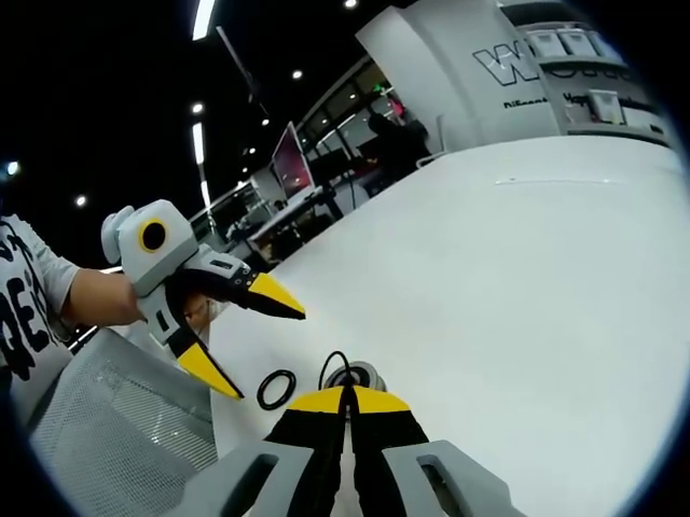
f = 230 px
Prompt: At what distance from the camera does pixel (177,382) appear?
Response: 22.5 cm

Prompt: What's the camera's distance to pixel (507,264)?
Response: 17.6 cm

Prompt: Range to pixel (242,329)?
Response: 36.1 cm

